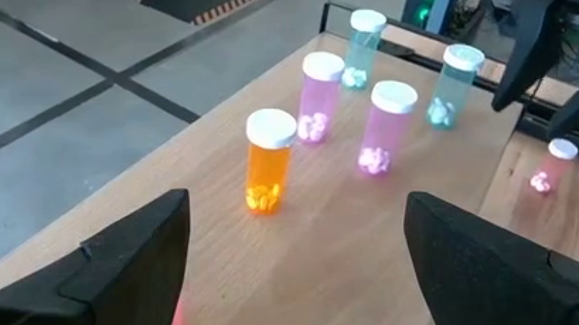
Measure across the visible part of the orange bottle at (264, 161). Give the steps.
Actual span: about 2.1 cm
Endpoints: (248, 161), (288, 161)
Span in pixels = 288 - 248 = 40 px
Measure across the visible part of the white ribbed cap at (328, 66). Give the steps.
Actual span: about 2.5 cm
Endpoints: (303, 66), (343, 66)
Span in pixels = 343 - 303 = 40 px
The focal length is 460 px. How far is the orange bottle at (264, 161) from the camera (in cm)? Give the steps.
Depth = focal length * actual span / span in pixels = 460 * 2.1 / 40 = 24.1 cm
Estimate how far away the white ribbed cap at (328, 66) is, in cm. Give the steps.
Depth = focal length * actual span / span in pixels = 460 * 2.5 / 40 = 28.8 cm
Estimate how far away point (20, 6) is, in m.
2.505
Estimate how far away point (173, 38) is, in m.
2.353
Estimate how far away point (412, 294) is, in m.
0.237
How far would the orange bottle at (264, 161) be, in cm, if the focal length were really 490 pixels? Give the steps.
Depth = focal length * actual span / span in pixels = 490 * 2.1 / 40 = 25.7 cm
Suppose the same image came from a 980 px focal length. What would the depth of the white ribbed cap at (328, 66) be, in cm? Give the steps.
Depth = focal length * actual span / span in pixels = 980 * 2.5 / 40 = 61.2 cm
